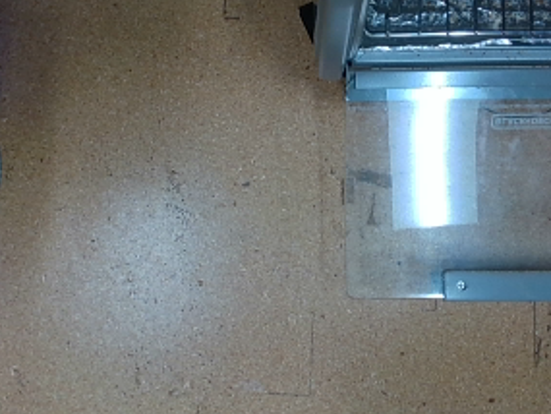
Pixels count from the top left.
How far from the camera would you say point column 132, row 41 is? [m] 0.521
What's the depth of point column 167, row 136 in this frame? [m] 0.520
Camera distance of point column 45, row 366? [m] 0.521
